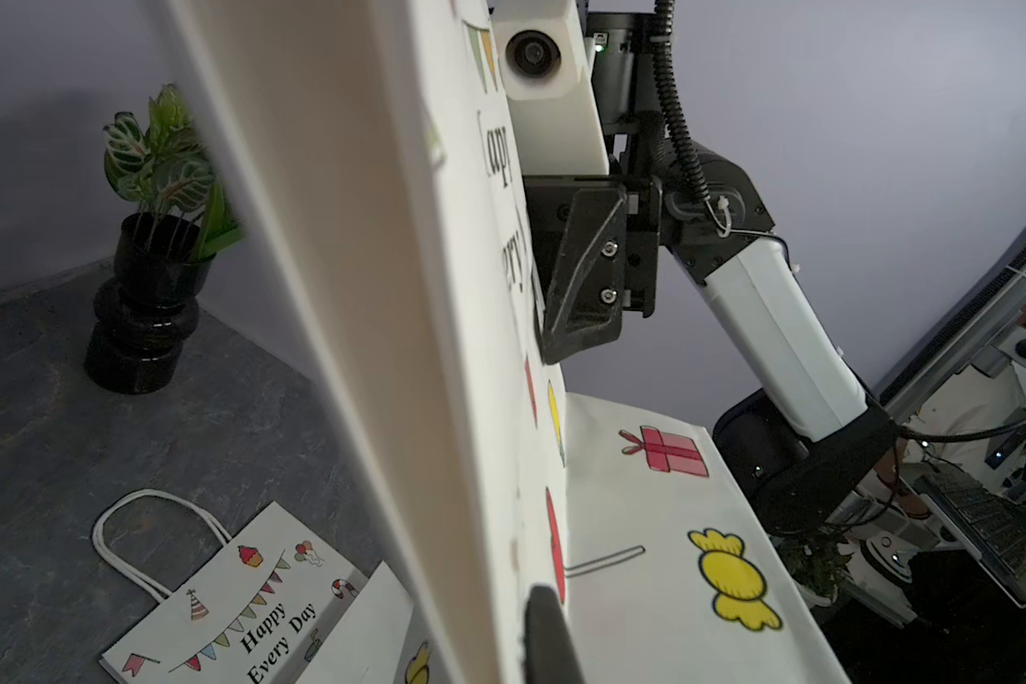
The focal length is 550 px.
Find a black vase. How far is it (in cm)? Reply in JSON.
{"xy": [144, 303], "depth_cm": 59.4}
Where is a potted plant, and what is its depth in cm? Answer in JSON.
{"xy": [182, 224], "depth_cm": 60.5}
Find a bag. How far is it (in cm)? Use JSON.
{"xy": [210, 659], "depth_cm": 47.0}
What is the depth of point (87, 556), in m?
0.486
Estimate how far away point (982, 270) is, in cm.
67.9
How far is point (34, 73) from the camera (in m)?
0.557
